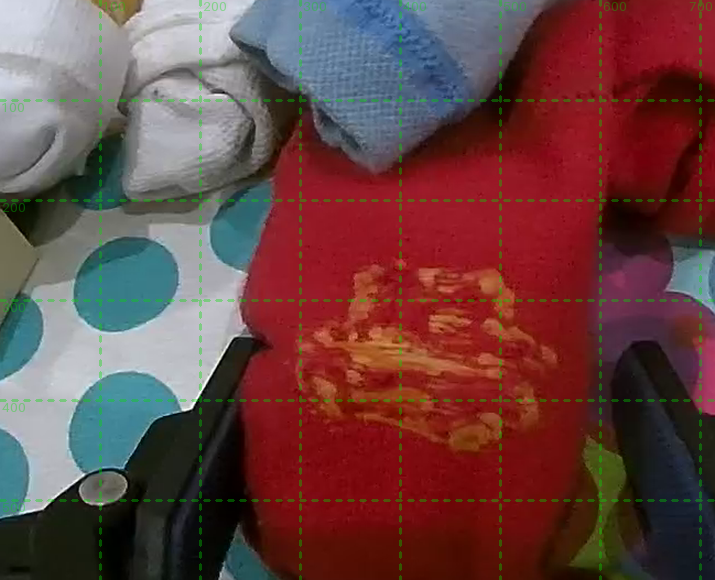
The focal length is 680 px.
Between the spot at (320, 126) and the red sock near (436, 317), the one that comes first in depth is the red sock near (436, 317).
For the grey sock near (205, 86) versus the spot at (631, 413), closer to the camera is the spot at (631, 413).
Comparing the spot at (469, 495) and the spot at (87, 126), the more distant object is the spot at (87, 126).
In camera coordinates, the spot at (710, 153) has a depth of 11.3 centimetres.
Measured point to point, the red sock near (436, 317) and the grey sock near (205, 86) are 9.0 centimetres apart.
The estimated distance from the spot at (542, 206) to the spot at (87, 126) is 9.0 centimetres.
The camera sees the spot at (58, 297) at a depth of 14.7 centimetres.
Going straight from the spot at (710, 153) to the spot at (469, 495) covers 8.0 centimetres.
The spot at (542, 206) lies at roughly 9.2 centimetres from the camera.
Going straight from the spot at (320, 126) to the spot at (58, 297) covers 7.9 centimetres.
